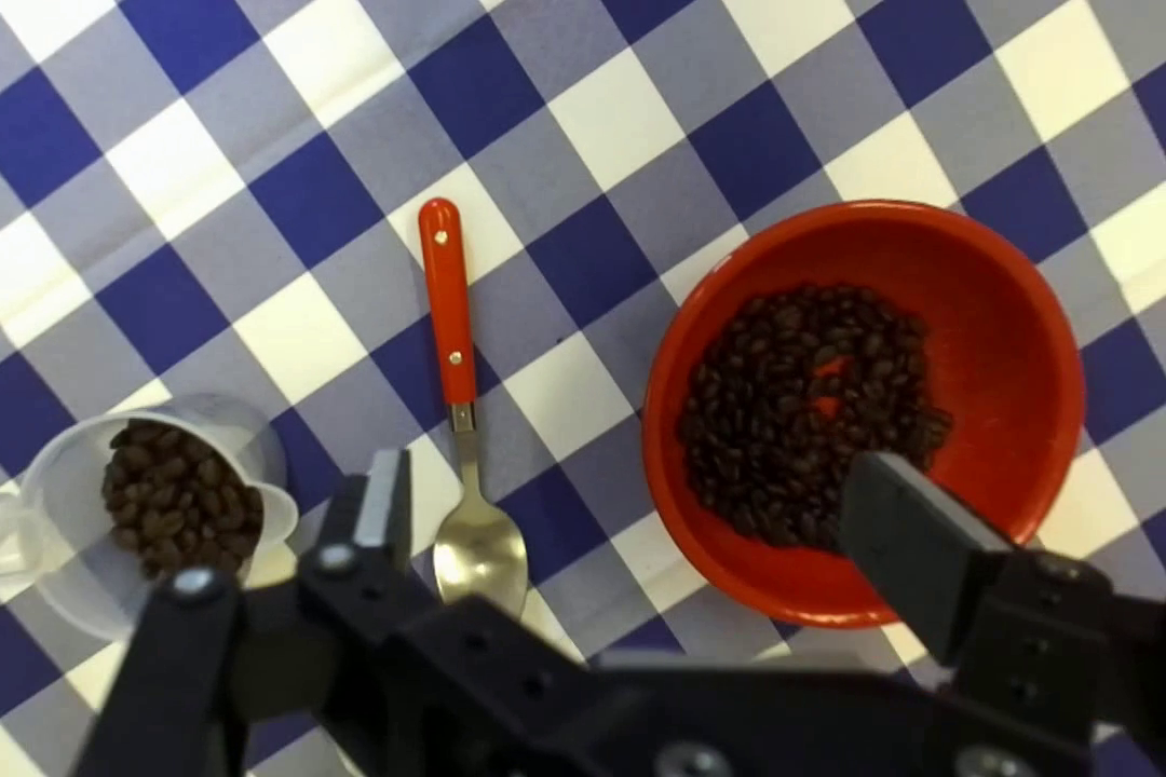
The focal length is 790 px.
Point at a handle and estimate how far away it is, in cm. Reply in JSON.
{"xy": [438, 217], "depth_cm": 32.9}
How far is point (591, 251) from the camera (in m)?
0.342
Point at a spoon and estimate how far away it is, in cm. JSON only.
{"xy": [477, 554], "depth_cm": 35.9}
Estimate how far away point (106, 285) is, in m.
0.342
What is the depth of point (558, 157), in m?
0.334
